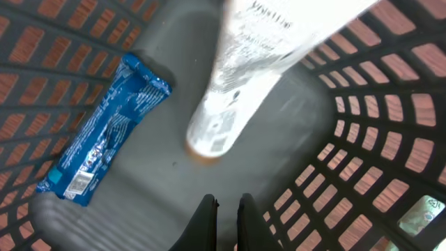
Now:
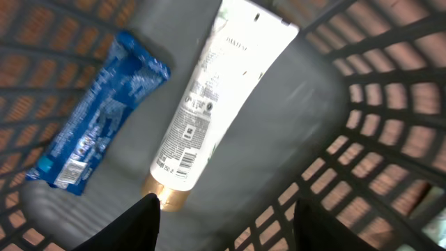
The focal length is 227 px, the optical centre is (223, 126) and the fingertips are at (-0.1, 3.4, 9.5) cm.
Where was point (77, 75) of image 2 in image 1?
[86, 93]
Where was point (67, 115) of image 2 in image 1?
[76, 130]
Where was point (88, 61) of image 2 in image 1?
[97, 80]
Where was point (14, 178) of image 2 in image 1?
[26, 189]
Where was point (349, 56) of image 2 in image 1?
[331, 72]
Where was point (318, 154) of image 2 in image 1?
[310, 161]
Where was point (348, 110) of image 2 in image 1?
[335, 120]
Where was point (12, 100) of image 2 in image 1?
[30, 116]
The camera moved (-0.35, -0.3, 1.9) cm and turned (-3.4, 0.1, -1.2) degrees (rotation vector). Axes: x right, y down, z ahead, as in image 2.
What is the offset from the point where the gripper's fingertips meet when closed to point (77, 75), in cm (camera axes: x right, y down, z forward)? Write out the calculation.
Match in image 1: (86, 93)
Lens distortion: small
Corrected for the turn = (86, 93) rotated by (3.4, -0.1, 1.2) degrees = (85, 76)
Parallax in x = 85 - 77 = 8 px, too small to triangulate
Estimated depth ≈ 20.4 cm
Right of the camera ≈ -13.4 cm
Down from the camera ≈ -4.6 cm
From the fingertips = (right, down, depth) - fingertips = (-13.4, -4.6, 20.4) - (-0.1, 3.4, 9.5) = (-13.3, -8.0, 10.9) cm
If I closed now, would that point be between the fingertips? no
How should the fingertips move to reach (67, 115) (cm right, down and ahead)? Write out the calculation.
Match in image 1: (76, 130)
Lens distortion: small
Corrected for the turn = (76, 130) rotated by (3.4, -0.1, 1.2) degrees = (75, 113)
Parallax in x = 75 - 67 = 8 px, too small to triangulate
Estimated depth ≈ 23.1 cm
Right of the camera ≈ -16.1 cm
Down from the camera ≈ -1.1 cm
From the fingertips = (right, down, depth) - fingertips = (-16.1, -1.1, 23.1) - (-0.1, 3.4, 9.5) = (-16.0, -4.5, 13.6) cm
If I closed now, would that point be between the fingertips? no
